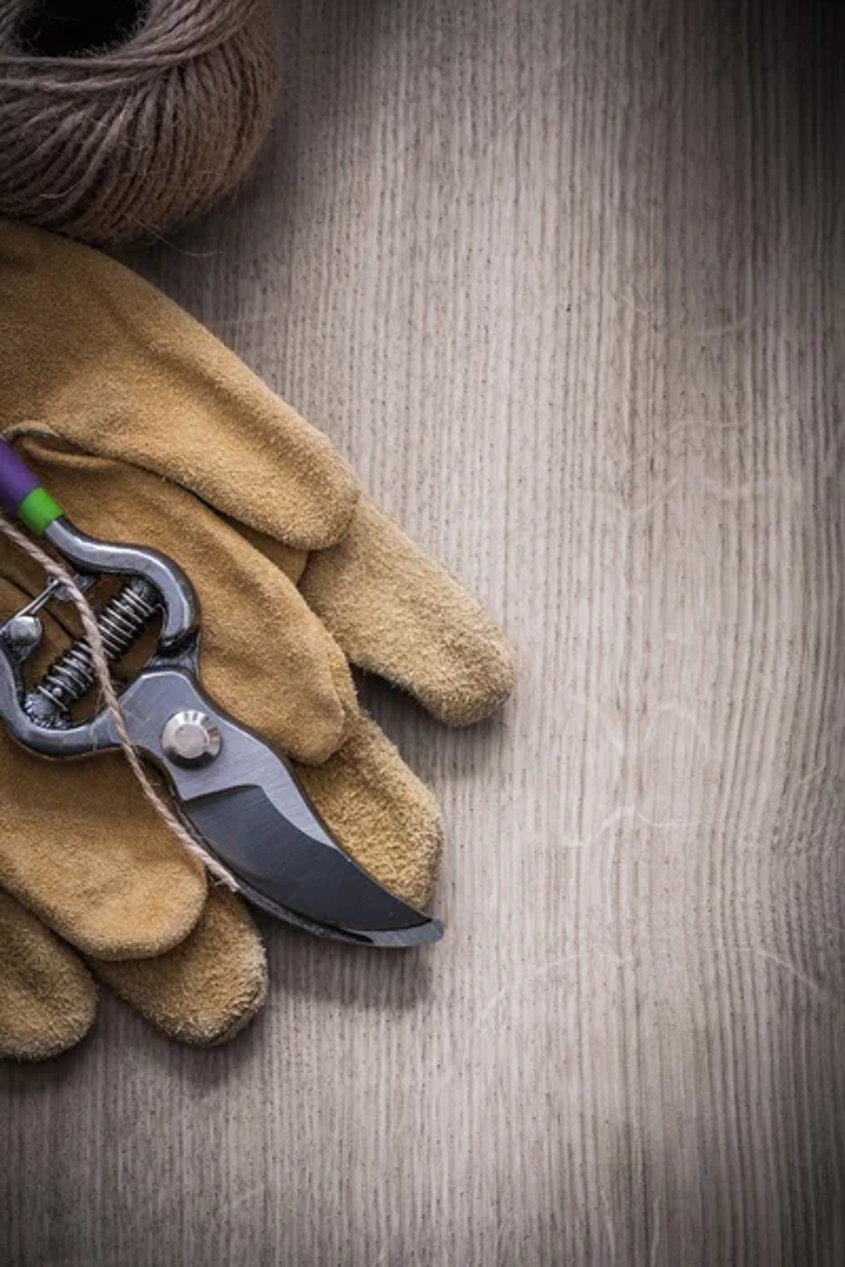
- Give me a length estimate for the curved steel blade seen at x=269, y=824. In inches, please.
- 3.1 inches
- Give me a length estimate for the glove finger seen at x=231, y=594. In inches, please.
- 3.6 inches
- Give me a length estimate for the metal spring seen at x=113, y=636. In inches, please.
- 1.3 inches
